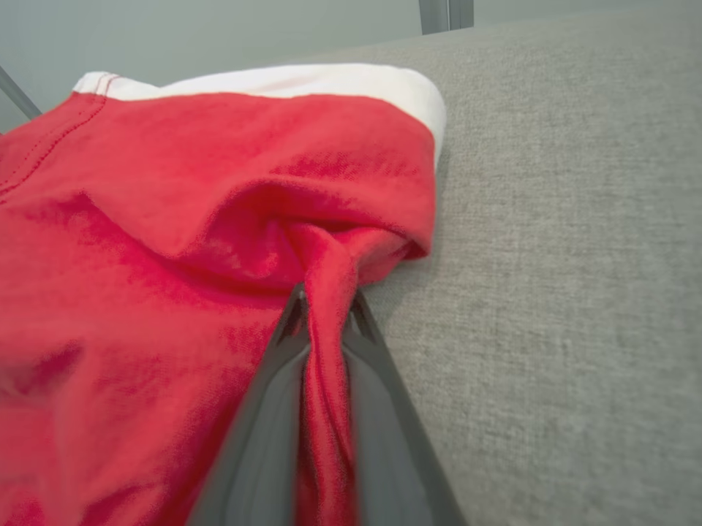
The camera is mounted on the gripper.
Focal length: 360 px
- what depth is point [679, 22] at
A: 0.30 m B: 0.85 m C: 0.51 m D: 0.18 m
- D
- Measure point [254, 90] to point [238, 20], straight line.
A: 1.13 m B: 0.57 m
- B
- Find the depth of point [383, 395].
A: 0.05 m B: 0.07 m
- B
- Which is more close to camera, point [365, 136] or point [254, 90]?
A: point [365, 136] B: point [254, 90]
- A
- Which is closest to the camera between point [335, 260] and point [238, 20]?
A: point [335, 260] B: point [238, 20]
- A
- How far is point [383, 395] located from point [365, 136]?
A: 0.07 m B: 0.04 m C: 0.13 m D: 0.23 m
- A
